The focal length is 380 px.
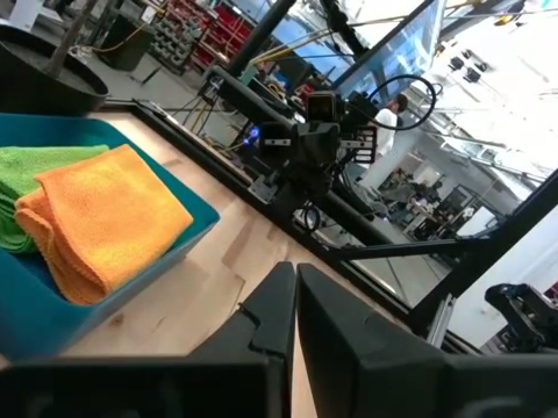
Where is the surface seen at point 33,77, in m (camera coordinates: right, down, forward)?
(-0.242, -0.130, 0.357)

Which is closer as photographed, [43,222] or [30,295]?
[30,295]

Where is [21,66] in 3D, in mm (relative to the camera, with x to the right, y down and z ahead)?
(-249, -138, 350)

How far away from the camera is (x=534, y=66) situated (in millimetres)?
3440

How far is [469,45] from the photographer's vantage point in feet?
11.826

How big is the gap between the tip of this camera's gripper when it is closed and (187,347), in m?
0.193

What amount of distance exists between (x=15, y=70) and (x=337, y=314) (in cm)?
41.6

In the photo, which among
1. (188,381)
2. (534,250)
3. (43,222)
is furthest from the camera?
(534,250)

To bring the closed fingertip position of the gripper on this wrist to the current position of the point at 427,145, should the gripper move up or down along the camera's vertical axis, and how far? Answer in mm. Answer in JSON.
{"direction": "up", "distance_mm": 642}

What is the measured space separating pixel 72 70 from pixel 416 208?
3.566 meters

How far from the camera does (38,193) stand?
23.4 cm

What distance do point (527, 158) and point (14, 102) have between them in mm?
4179

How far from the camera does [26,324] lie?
186mm

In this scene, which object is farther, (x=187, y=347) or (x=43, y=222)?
(x=187, y=347)

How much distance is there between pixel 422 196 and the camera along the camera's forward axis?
3.628m

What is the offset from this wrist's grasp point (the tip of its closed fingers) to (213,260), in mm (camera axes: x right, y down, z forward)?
(-70, 31, 260)

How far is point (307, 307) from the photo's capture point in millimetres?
86

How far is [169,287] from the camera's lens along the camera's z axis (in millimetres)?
303

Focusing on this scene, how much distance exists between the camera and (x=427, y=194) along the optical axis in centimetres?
361.5

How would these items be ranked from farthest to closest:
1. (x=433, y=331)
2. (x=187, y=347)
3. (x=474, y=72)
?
(x=474, y=72) → (x=433, y=331) → (x=187, y=347)

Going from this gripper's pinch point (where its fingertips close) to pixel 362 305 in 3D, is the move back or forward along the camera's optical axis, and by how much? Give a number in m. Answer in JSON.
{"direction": "back", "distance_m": 0.033}

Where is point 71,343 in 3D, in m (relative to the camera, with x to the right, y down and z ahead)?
(-0.118, 0.076, 0.206)

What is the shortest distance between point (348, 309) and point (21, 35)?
47.9cm

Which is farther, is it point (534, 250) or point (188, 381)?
point (534, 250)

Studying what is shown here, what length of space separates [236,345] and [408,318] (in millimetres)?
688

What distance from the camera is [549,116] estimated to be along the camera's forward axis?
3.486 m

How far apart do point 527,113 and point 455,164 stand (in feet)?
2.457
